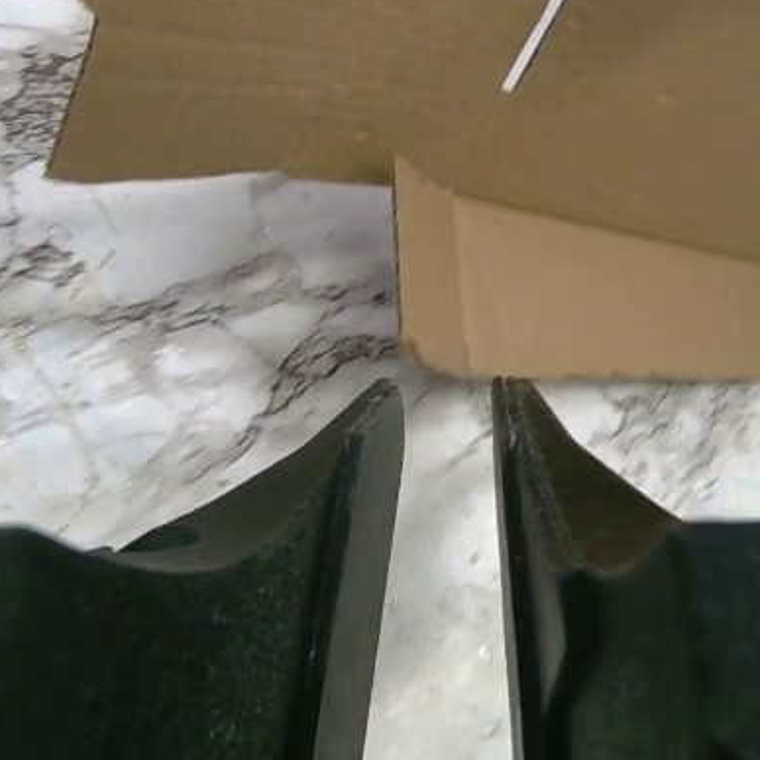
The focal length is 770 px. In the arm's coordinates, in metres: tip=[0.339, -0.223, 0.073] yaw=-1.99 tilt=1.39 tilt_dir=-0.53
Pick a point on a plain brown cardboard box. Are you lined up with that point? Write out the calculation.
Plain brown cardboard box: pixel (317, 8)
Where the gripper would land if it went straight down: (334, 469)
Gap right in the image: about -0.041 m
Gap up in the image: about 0.058 m
Image right, in the arm's axes = (cos(yaw), sin(yaw)) = (cos(-1.99), sin(-1.99)) = (-0.407, -0.913)
Image up, in the arm's axes = (-sin(yaw), cos(yaw)) = (0.913, -0.407)
Move = gap right * image right + gap up * image up = -0.041 * (-0.407, -0.913) + 0.058 * (0.913, -0.407) = (0.070, 0.014) m
New position = tip + move = (0.339, -0.223) + (0.070, 0.014) = (0.409, -0.209) m
Distance to move = sqrt(0.070^2 + 0.014^2) = 0.071 m
Lined up (within 0.02 m)? 0.071 >= 0.02, so no
